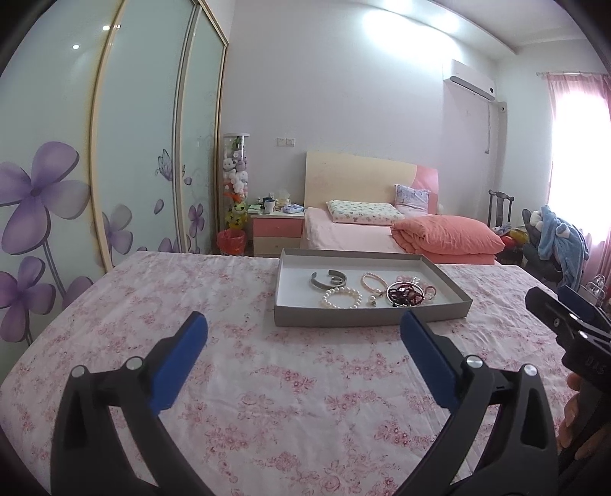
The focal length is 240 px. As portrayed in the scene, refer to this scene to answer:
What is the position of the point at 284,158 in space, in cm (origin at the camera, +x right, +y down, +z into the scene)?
(-19.2, -88.4, 218.1)

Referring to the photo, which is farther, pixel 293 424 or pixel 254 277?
pixel 254 277

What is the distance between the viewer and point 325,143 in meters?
2.150

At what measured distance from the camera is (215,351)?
0.832 ft

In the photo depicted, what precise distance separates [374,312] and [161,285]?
1.199 feet

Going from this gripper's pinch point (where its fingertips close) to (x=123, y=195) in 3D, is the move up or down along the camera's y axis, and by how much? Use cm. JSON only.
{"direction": "up", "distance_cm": 28.1}

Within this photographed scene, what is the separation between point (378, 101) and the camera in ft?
6.559

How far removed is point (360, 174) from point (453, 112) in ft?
5.019

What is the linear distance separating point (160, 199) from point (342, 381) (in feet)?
4.580

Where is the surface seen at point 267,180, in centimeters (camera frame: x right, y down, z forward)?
(-36.9, -68.3, 224.6)

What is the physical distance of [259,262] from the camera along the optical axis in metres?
0.498

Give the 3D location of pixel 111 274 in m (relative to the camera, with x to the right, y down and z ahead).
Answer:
(-0.418, 0.055, 0.381)

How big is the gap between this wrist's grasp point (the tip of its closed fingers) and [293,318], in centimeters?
18.4

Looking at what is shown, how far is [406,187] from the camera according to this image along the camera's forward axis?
7.238 ft

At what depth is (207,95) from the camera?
160.1 centimetres

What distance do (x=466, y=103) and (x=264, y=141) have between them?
8.309 feet

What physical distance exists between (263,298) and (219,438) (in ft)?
0.796

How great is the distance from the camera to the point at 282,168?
2214mm

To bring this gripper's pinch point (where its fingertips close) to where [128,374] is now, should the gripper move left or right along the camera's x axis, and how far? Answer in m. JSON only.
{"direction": "left", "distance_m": 0.059}

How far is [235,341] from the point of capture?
27.5cm

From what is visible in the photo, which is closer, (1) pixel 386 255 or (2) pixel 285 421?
(2) pixel 285 421

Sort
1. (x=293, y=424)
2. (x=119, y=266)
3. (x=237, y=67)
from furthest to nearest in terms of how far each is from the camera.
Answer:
(x=237, y=67) → (x=119, y=266) → (x=293, y=424)

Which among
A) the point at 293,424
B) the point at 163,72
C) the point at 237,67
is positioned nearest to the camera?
the point at 293,424

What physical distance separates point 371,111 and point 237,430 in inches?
101.03

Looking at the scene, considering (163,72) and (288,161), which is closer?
(163,72)

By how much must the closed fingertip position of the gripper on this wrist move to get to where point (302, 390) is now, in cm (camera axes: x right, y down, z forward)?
(-0.2, 11.3, 8.3)

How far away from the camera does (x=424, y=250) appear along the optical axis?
124.6 centimetres
